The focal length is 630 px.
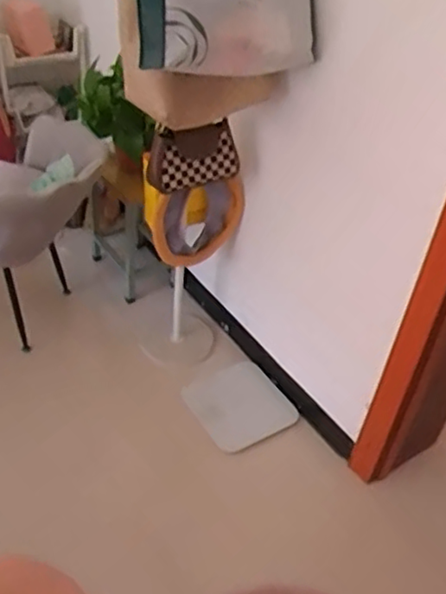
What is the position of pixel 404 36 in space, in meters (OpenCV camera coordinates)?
(0.415, -0.596, 1.454)

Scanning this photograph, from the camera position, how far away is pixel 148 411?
221.9cm

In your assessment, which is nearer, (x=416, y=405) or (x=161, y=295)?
(x=416, y=405)

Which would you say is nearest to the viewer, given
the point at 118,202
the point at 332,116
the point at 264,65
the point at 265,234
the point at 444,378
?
the point at 264,65

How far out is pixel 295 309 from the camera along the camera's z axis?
6.887 feet

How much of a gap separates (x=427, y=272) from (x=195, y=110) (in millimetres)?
661

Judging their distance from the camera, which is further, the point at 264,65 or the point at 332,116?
the point at 332,116

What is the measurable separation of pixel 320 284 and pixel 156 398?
2.306ft

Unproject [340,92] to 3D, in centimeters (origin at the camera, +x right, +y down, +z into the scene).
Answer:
(29.7, -51.7, 159.8)

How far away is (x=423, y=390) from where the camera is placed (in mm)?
1486

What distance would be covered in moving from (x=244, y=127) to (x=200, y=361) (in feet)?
2.777

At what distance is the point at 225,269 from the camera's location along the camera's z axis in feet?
6.583

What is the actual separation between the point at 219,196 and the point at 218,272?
29.6cm

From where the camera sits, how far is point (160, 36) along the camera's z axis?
1281mm

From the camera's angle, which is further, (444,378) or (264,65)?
(444,378)

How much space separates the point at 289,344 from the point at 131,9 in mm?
1261

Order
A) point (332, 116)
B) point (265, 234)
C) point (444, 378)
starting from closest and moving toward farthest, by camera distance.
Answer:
point (444, 378) < point (332, 116) < point (265, 234)

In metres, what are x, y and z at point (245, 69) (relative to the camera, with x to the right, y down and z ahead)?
(0.045, -0.476, 1.314)

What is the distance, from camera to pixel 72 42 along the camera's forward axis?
246.6 cm

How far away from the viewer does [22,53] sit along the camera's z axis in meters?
2.370

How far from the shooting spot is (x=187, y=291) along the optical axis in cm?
204.2

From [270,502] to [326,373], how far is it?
0.470m

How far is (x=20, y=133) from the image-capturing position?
2613mm
